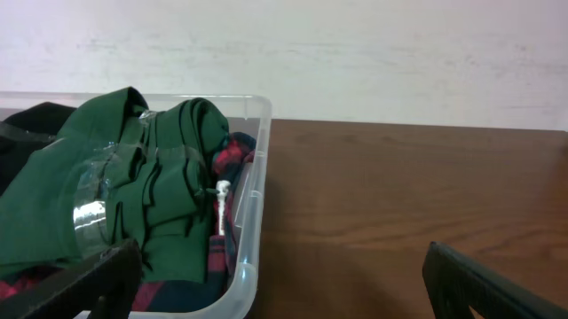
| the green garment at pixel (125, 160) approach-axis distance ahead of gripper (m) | 0.11 |
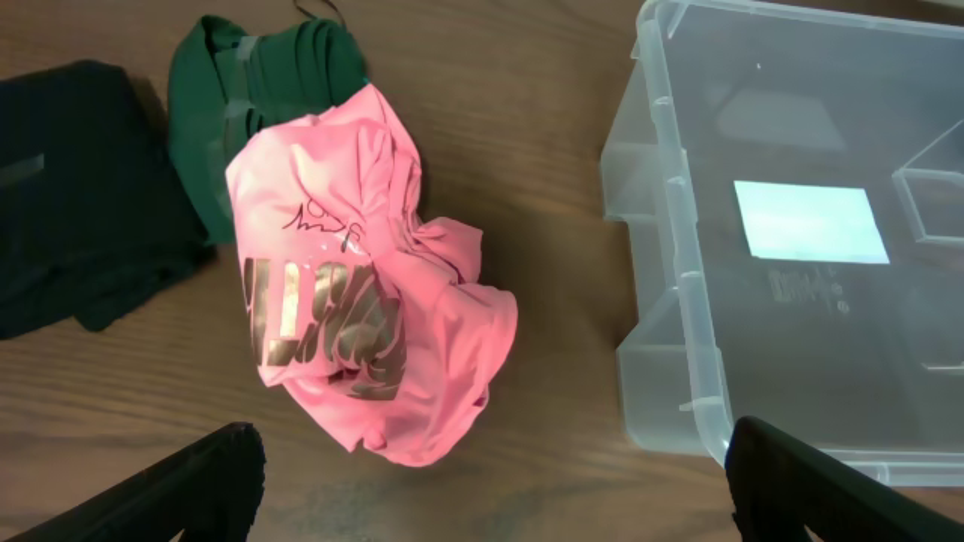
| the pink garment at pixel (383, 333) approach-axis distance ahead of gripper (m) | 0.15 |
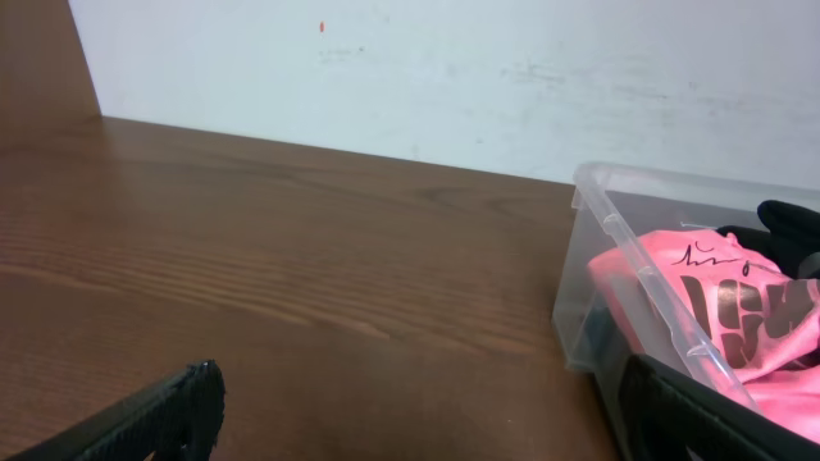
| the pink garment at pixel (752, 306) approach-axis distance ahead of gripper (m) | 0.10 |
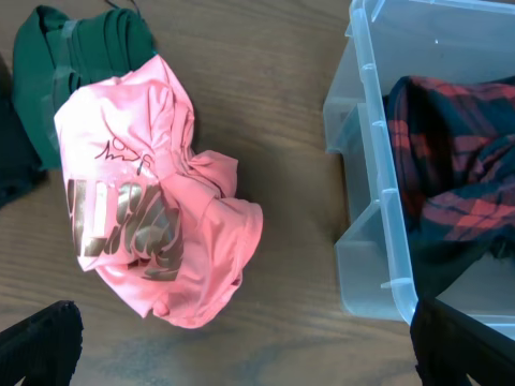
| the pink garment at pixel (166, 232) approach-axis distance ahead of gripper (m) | 0.15 |
